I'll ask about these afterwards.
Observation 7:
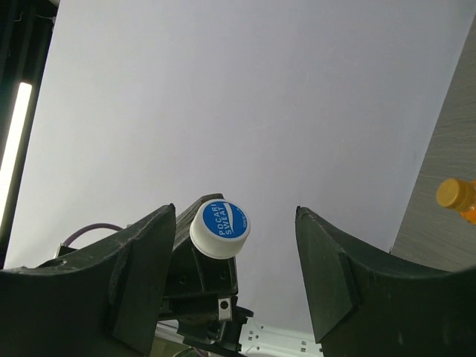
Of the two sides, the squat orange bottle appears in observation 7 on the right.
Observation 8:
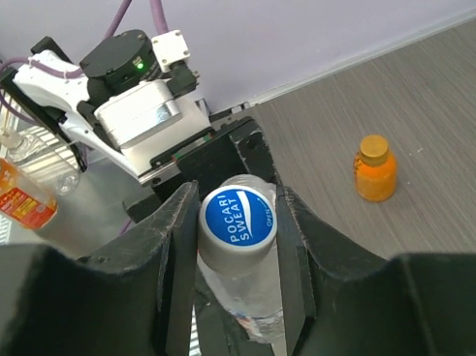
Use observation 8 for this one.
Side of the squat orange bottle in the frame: right.
